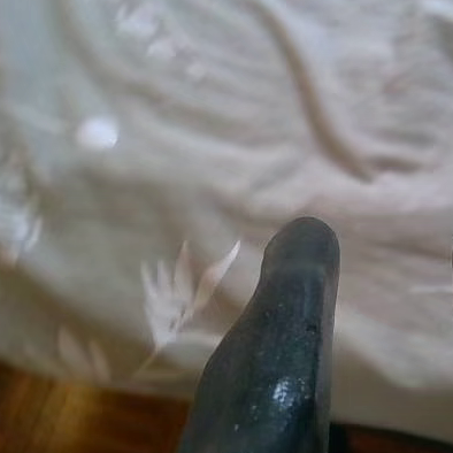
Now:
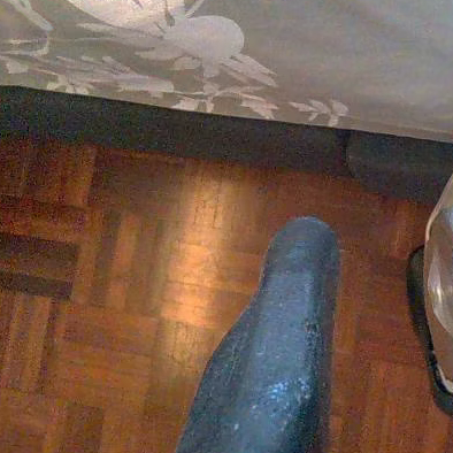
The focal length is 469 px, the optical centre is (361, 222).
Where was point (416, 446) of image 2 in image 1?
out of view
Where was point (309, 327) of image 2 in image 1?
on the gripper
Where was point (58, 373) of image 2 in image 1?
out of view
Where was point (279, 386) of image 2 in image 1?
on the gripper
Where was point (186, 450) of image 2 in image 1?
on the gripper
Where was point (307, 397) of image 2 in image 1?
on the gripper
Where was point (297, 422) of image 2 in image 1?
on the gripper
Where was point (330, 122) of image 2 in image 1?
hidden
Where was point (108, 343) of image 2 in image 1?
out of view
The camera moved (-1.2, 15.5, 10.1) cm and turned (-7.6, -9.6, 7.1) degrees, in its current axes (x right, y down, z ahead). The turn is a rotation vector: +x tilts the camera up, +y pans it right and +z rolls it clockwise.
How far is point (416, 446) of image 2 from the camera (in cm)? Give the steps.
Same point in image 1: out of view, so can't triangulate
Depth by eye ≈ 61.7 cm
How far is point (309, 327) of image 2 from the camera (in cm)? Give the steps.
Same point in image 1: it moves with the camera, so can't triangulate
Depth by eye ≈ 6.4 cm
